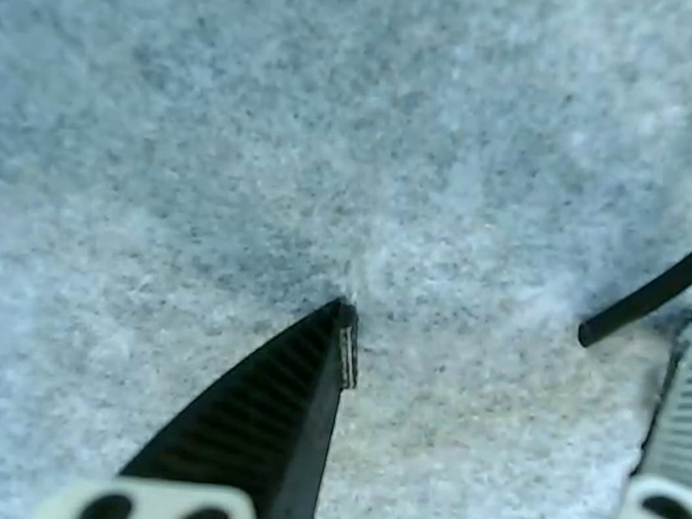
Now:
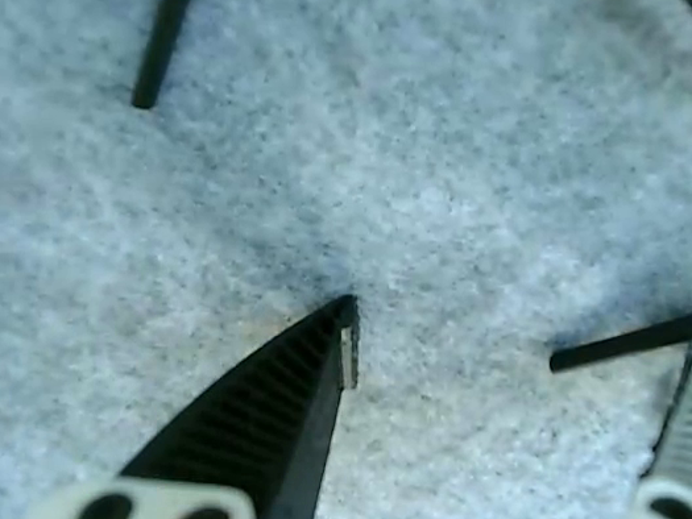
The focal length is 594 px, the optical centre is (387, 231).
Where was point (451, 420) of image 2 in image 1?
[408, 369]
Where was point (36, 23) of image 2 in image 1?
out of view
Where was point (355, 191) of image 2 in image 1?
[184, 172]
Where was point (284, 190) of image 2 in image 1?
[123, 194]
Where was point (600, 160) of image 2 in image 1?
[394, 51]
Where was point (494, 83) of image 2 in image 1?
[244, 14]
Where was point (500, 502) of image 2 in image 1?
[506, 438]
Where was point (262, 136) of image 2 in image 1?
[74, 149]
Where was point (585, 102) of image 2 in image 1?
out of view
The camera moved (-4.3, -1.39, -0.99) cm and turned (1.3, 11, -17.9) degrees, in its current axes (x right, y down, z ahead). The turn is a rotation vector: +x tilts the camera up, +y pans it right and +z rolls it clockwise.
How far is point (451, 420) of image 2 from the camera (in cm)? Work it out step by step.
Same point in image 1: (408, 369)
Lens distortion: small
With the camera's turn undone = (408, 369) rotated by (-1.3, -11, 17.9) degrees = (248, 368)
Shift in x = 248 − 451 = -203 px
Pixels from centre = 248 − 387 = -139 px
Depth = (focal length × move right − pixels from centre × move ahead) / shift = (594 × (-4.3) − (-139) × (-0.99)) / (-203) = (-2554.2 − 137.61) / (-203) = -2691.81 / (-203) = 13.3 cm
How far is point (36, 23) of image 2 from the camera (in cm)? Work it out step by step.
Same point in image 1: out of view, so can't triangulate
Depth ≈ 9.0 cm
